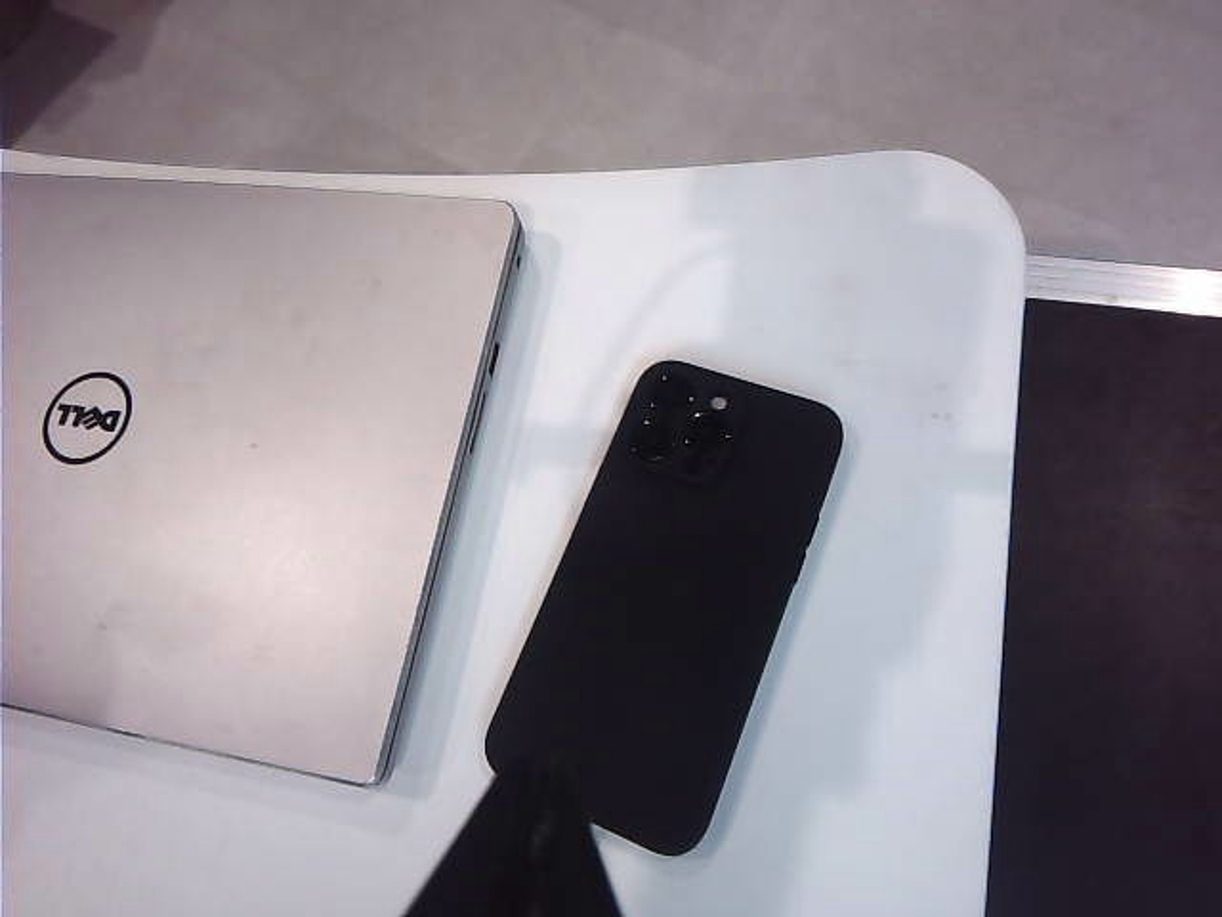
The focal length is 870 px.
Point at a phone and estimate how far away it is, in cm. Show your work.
Location: (669, 593)
Opposite edges: (560, 564), (772, 640)
Span in the image = √((772 − 560)² + (640 − 564)²) = 225 px
Actual span ≈ 7.8 cm
Distance from the camera = focal length × actual span / span in the image = 870 × 7.8 / 225 = 30.2 cm
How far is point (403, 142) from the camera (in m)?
1.274
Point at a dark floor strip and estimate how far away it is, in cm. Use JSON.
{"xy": [1117, 593], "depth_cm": 41.9}
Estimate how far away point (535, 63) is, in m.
1.276
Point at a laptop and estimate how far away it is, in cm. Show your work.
Location: (230, 516)
Opposite edges: (228, 753), (263, 189)
Span in the image = √((263 − 228)² + (753 − 189)²) = 565 px
Actual span ≈ 23.2 cm
Distance from the camera = focal length × actual span / span in the image = 870 × 23.2 / 565 = 35.7 cm
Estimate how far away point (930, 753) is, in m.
0.279
